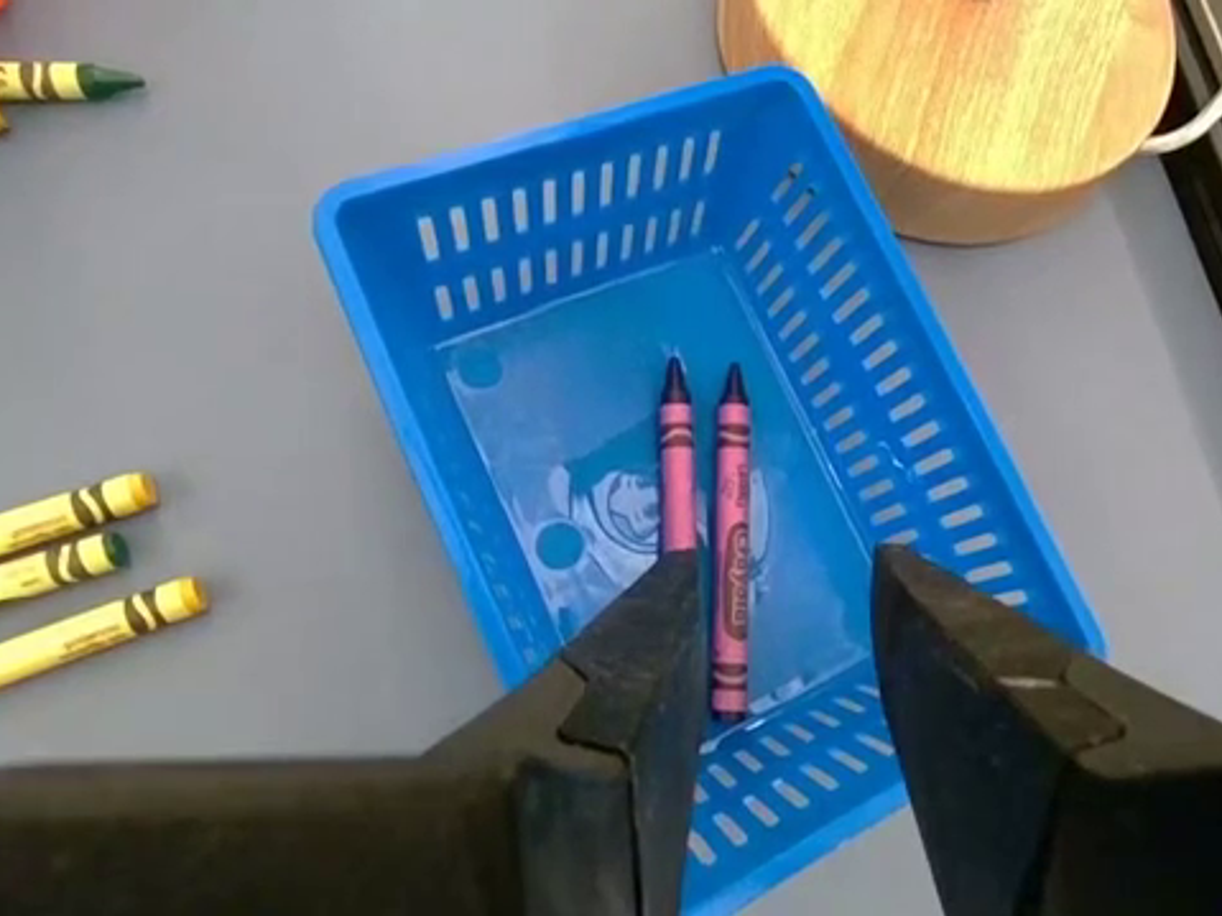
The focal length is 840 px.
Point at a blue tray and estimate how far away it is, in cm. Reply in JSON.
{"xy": [664, 228], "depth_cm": 21.8}
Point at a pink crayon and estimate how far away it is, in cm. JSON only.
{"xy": [733, 534], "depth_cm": 20.8}
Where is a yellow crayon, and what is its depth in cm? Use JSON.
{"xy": [108, 626], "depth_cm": 17.8}
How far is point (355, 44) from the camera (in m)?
0.230
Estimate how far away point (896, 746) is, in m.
0.096
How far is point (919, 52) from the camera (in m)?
0.230
